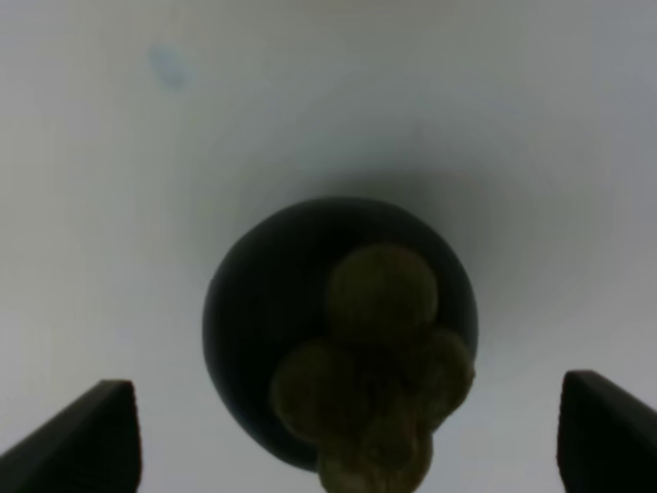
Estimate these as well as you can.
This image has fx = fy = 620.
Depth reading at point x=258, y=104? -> 16.5 centimeters
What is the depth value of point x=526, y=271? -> 17.6 centimeters
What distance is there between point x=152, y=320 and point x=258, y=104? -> 7.0 centimeters
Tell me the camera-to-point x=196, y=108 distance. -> 16.5 centimeters
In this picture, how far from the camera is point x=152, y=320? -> 18.2 centimeters
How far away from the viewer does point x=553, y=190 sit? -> 17.0 centimeters
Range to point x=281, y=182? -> 17.0 centimeters
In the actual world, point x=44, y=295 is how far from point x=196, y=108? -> 7.1 centimeters
